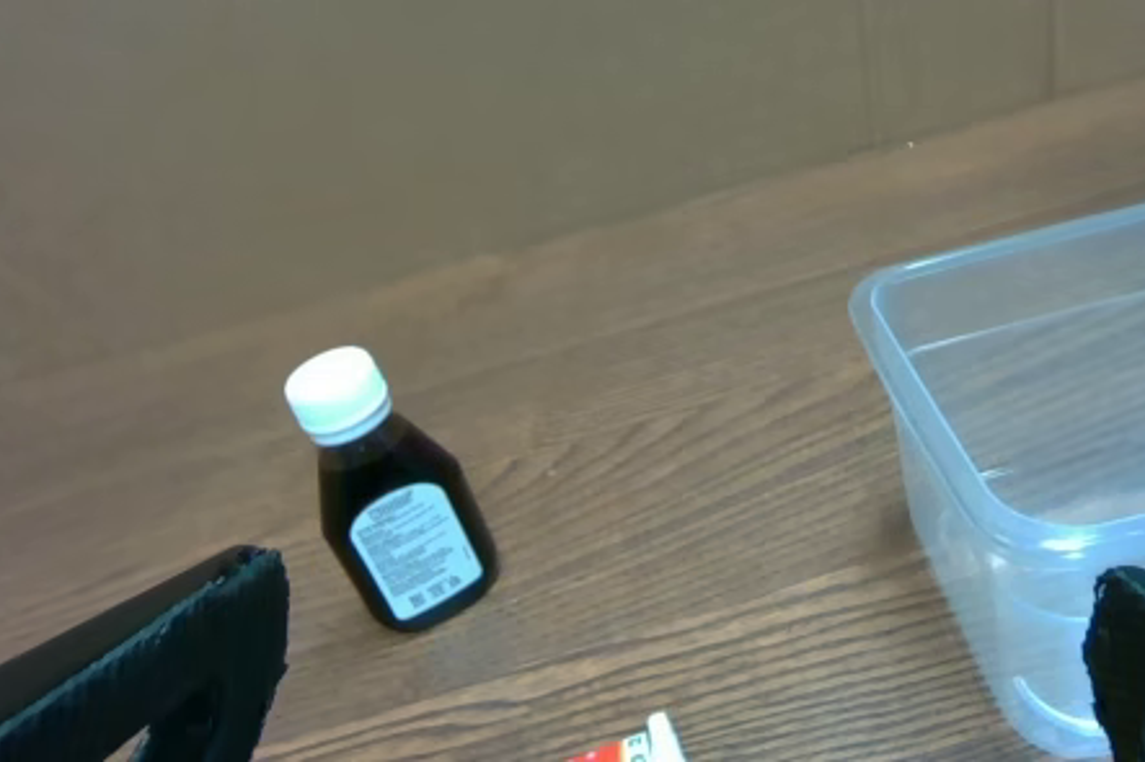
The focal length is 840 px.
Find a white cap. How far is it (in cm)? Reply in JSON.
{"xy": [334, 386], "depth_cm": 27.6}
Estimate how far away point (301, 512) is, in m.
0.399
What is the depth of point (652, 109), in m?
0.585
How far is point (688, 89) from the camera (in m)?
0.583
